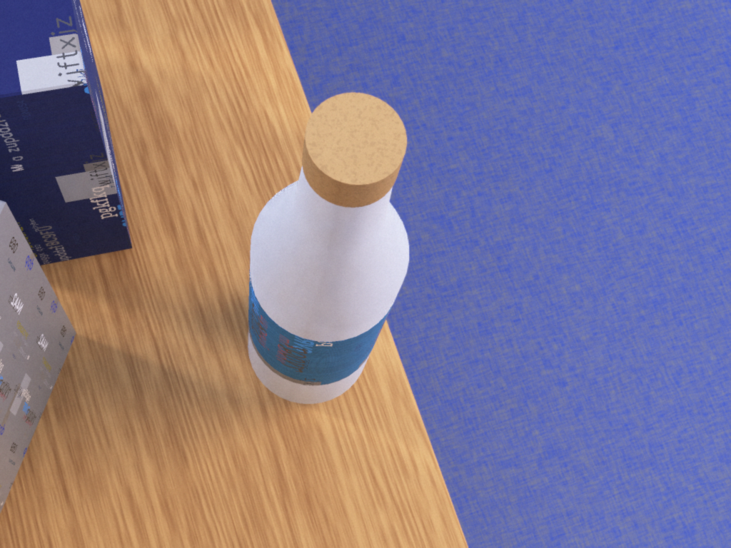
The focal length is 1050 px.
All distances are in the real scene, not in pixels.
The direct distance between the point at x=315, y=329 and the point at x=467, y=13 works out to 114.1 centimetres.
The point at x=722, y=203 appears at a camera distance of 140.1 centimetres.
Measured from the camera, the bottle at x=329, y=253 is 35.3 centimetres away.
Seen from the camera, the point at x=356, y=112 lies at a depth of 30.9 centimetres.
